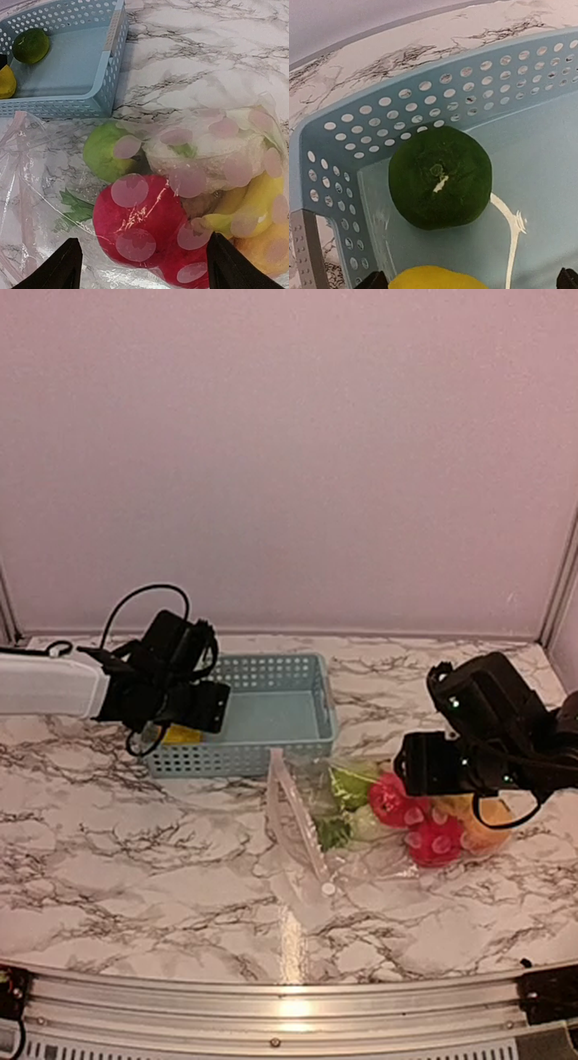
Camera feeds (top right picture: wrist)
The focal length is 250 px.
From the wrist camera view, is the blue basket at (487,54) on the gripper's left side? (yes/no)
no
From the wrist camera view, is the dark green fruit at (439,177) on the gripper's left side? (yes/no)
yes
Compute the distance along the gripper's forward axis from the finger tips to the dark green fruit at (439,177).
roughly 71 millimetres
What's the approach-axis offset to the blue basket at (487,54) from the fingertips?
roughly 110 millimetres
